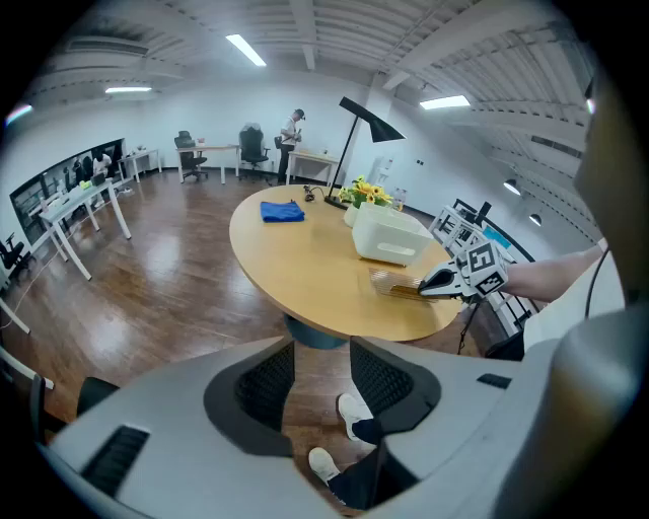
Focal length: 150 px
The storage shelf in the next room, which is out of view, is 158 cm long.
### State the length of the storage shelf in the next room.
158 cm

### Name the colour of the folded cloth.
The folded cloth is blue.

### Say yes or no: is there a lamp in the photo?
Yes, there is.

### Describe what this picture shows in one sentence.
A fisheye view of a bright office-like room with a round wooden-topped table holding several items, a hand with a marker-covered device beside it, and a person standing in the background.

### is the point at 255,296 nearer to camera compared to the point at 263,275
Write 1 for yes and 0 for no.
0

